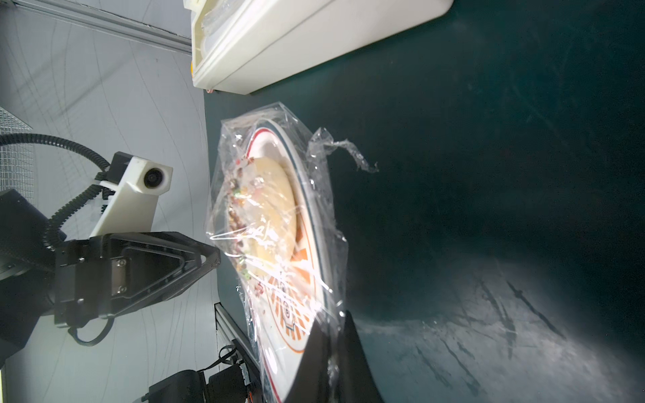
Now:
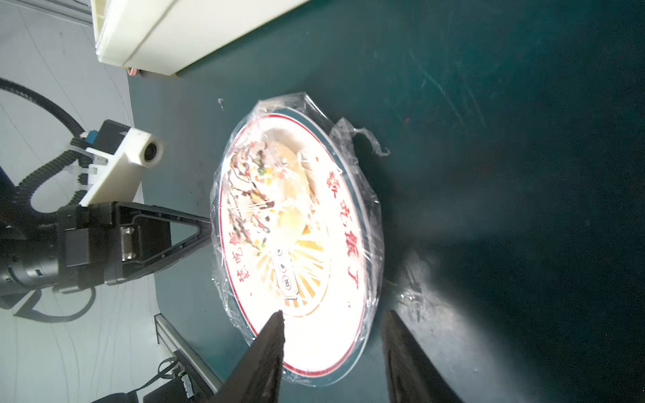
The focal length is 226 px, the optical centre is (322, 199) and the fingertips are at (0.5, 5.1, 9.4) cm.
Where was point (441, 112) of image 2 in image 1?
[550, 149]
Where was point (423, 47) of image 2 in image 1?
[530, 82]
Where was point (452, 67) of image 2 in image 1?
[566, 103]
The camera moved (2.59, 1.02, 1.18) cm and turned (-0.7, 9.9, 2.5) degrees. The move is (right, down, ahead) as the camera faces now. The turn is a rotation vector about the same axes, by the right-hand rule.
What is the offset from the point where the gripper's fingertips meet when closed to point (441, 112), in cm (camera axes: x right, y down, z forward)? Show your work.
In image 1: (550, 149)
Lens distortion: small
Corrected for the turn = (550, 149) rotated by (0.7, -9.9, -2.5) degrees = (481, 145)
Parallax in x = 481 - 441 = 40 px
Pixels from centre = 481 - 322 = 159 px
Depth = (focal length * move right - pixels from centre * move ahead) / parallax = (226 * 2.59 - 159 * 1.18) / 40 = (585.34 - 187.62) / 40 = 397.72 / 40 = 9.9 cm
Right of the camera ~ 5.2 cm
Down from the camera ~ -3.6 cm
From the fingertips = (right, down, depth) - fingertips = (5.2, -3.6, 9.9) - (0.5, 5.1, 9.4) = (4.7, -8.7, 0.5) cm
If I closed now, would that point be between the fingertips? no
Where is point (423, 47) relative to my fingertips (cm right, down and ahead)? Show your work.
In image 1: (530, 82)
Lens distortion: small
Corrected for the turn = (530, 82) rotated by (0.7, -9.9, -2.5) degrees = (464, 86)
Parallax in x = 464 - 423 = 41 px
Pixels from centre = 464 - 322 = 142 px
Depth = (focal length * move right - pixels from centre * move ahead) / parallax = (226 * 2.59 - 142 * 1.18) / 41 = (585.34 - 167.56) / 41 = 417.78 / 41 = 10.2 cm
Right of the camera ~ 4.5 cm
Down from the camera ~ -6.4 cm
From the fingertips = (right, down, depth) - fingertips = (4.5, -6.4, 10.2) - (0.5, 5.1, 9.4) = (4.0, -11.5, 0.8) cm
If I closed now, would that point be between the fingertips? no
